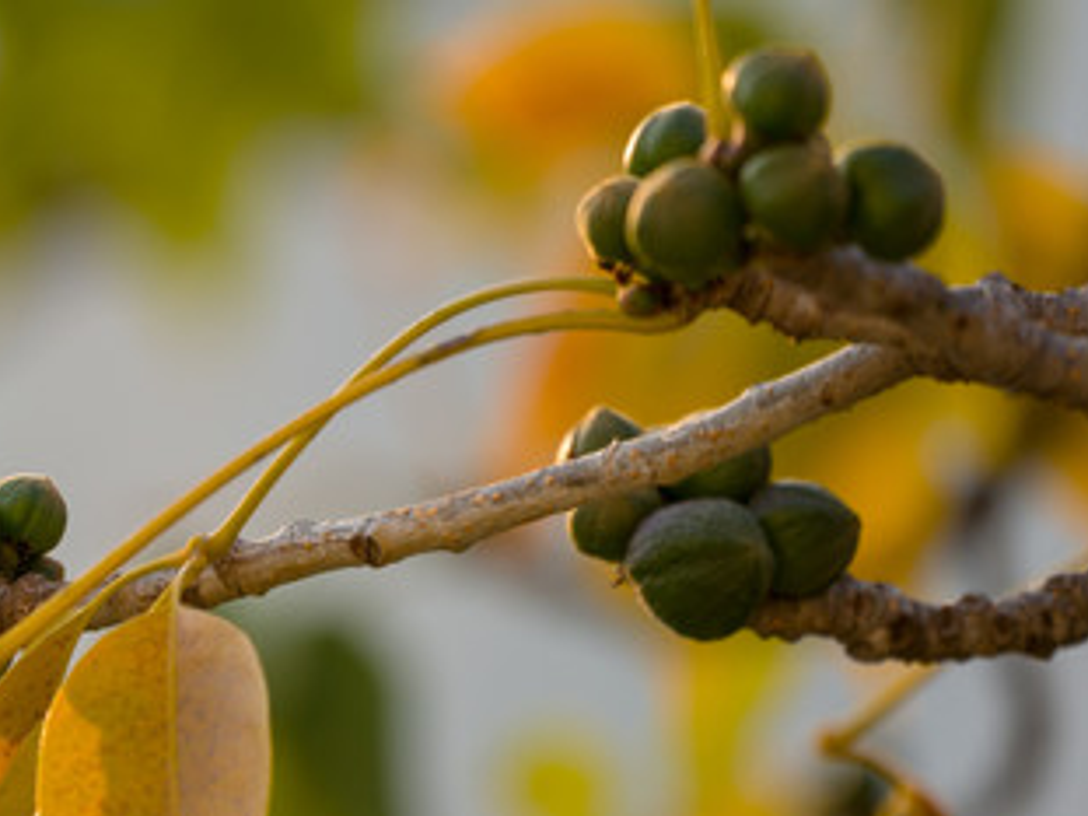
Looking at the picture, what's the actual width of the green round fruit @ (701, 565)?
roughly 0.7 inches

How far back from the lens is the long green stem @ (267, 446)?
roughly 16.4 inches

